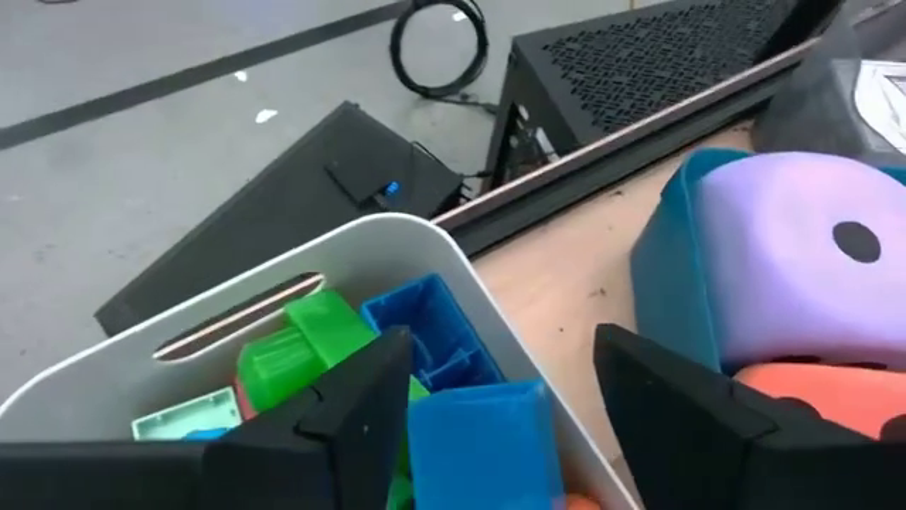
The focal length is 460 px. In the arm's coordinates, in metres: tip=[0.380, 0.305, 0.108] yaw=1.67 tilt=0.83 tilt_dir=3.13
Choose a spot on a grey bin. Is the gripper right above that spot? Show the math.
Grey bin: at (467, 284)
Spot straight below the gripper: (469, 384)
Offset right in the image: about -0.003 m
Offset up in the image: about 0.027 m
Image right, in the arm's axes = (cos(yaw), sin(yaw)) = (cos(1.67), sin(1.67)) = (-0.099, 0.995)
Image up, in the arm's axes = (-sin(yaw), cos(yaw)) = (-0.995, -0.099)
Move = offset right * image right + offset up * image up = -0.003 * (-0.099, 0.995) + 0.027 * (-0.995, -0.099) = (-0.027, -0.006) m
Goal = tip + move = (0.380, 0.305) + (-0.027, -0.006) = (0.353, 0.299) m
Distance to move = sqrt((-0.027)^2 + (-0.006)^2) = 0.028 m
Lined up (within 0.02 m)? 0.028 >= 0.02, so no
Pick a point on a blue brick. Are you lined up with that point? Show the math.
Blue brick: at (474, 411)
Spot straight below the gripper: (469, 384)
Offset right in the image: about -0.005 m
Offset up in the image: about -0.016 m
Image right, in the arm's axes = (cos(yaw), sin(yaw)) = (cos(1.67), sin(1.67)) = (-0.099, 0.995)
Image up, in the arm's axes = (-sin(yaw), cos(yaw)) = (-0.995, -0.099)
Move = offset right * image right + offset up * image up = -0.005 * (-0.099, 0.995) + (-0.016) * (-0.995, -0.099) = (0.016, -0.003) m
Goal = tip + move = (0.380, 0.305) + (0.016, -0.003) = (0.396, 0.302) m
Distance to move = sqrt(0.016^2 + (-0.003)^2) = 0.016 m
Lined up (within 0.02 m)? 0.016 < 0.02, so yes
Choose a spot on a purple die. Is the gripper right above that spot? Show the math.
Purple die: at (793, 255)
Spot straight below the gripper: (469, 384)
Offset right in the image: about 0.107 m
Offset up in the image: about 0.039 m
Image right, in the arm's axes = (cos(yaw), sin(yaw)) = (cos(1.67), sin(1.67)) = (-0.099, 0.995)
Image up, in the arm's axes = (-sin(yaw), cos(yaw)) = (-0.995, -0.099)
Move = offset right * image right + offset up * image up = 0.107 * (-0.099, 0.995) + 0.039 * (-0.995, -0.099) = (-0.049, 0.103) m
Goal = tip + move = (0.380, 0.305) + (-0.049, 0.103) = (0.331, 0.408) m
Distance to move = sqrt((-0.049)^2 + 0.103^2) = 0.114 m
Lined up (within 0.02 m)? 0.114 >= 0.02, so no
